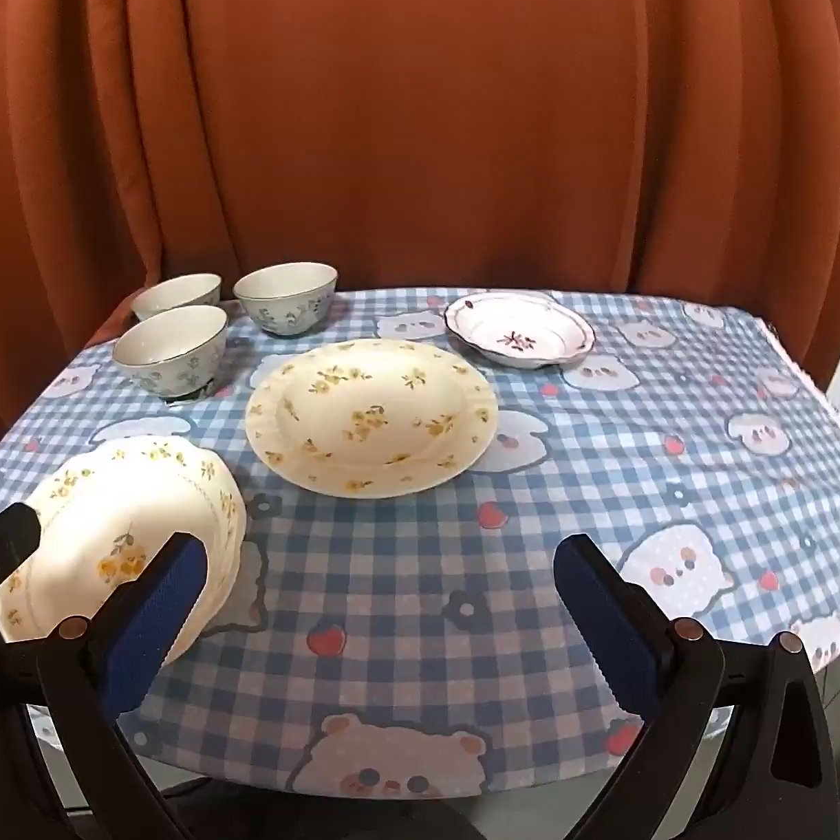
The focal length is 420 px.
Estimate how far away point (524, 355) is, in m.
0.444
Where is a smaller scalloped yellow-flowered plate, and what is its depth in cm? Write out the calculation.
Pixel: (357, 419)
Edges: (245, 418), (497, 418)
Size in the image = 497 − 245 = 252 px
True size ≈ 19.7 cm
Depth = focal length × true size ÷ size in the image = 420 × 19.7 ÷ 252 = 32.8 cm
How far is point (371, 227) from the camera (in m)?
0.541
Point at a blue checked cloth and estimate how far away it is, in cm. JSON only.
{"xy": [391, 645], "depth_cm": 21.6}
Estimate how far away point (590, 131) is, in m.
0.414
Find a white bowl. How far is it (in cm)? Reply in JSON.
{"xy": [281, 304], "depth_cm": 43.7}
